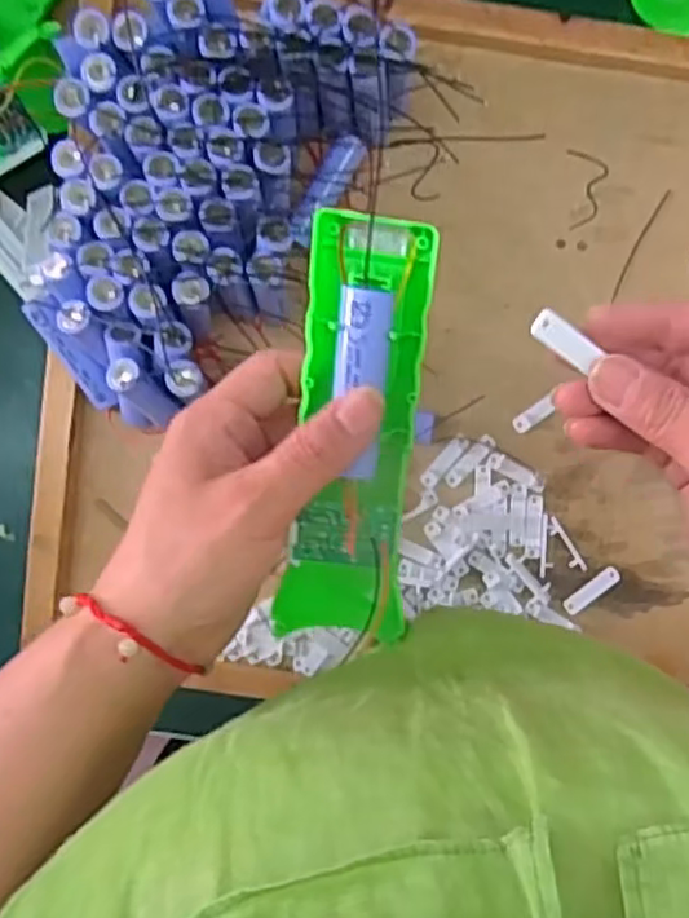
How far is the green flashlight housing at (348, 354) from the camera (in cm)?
31.1
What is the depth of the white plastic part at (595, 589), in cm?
49.9
